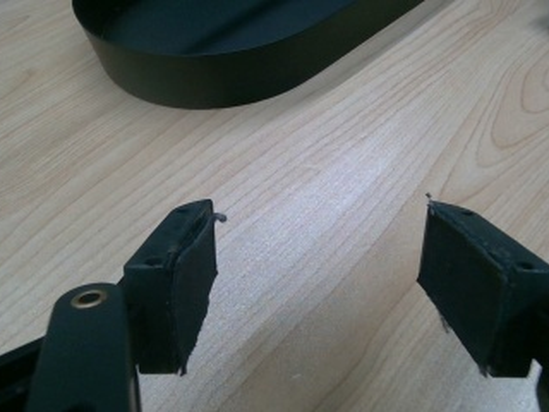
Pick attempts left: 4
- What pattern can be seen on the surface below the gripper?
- Wood grain lines
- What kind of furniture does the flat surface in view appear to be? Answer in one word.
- Table
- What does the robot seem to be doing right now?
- It seems to be holding its open gripper over the surface near a black container, with nothing between its fingers.
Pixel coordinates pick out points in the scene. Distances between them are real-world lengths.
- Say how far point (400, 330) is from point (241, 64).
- about 5.2 inches
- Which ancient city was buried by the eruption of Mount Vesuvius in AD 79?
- Pompeii
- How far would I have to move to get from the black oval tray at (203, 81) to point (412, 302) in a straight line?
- about 5.2 inches
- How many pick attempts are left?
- There are 4 pick attempts left.
